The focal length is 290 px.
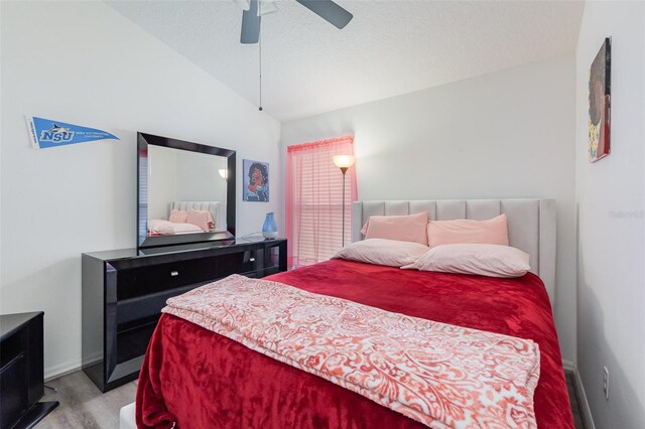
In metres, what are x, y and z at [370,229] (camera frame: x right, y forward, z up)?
(0.46, 2.78, -0.14)

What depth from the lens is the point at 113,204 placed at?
7.88ft

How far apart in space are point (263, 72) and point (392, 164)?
1.61 m

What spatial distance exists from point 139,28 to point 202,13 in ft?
2.31

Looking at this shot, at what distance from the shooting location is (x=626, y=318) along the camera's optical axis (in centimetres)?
105

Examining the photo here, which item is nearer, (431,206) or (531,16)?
(531,16)

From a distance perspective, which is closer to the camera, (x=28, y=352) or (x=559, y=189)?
(x=28, y=352)

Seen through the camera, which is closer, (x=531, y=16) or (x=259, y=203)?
(x=531, y=16)

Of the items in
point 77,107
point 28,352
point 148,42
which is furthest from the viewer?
point 148,42

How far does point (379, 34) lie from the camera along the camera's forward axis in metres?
2.20

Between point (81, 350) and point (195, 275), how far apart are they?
93cm

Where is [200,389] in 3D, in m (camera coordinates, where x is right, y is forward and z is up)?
(-0.44, 1.05, -0.63)

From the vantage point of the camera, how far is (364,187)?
324 cm

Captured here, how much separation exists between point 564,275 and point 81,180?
377 cm

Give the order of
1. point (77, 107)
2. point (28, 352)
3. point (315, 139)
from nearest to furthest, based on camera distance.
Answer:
1. point (28, 352)
2. point (77, 107)
3. point (315, 139)

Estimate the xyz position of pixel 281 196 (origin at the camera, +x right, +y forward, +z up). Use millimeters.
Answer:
(-560, 3992, 242)

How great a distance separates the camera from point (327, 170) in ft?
11.4

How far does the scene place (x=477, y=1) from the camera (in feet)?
6.00

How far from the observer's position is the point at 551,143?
7.40 feet

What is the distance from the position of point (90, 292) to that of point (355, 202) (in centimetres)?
237

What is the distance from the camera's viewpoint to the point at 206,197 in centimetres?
307

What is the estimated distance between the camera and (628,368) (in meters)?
1.01

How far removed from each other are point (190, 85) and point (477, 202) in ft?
9.63
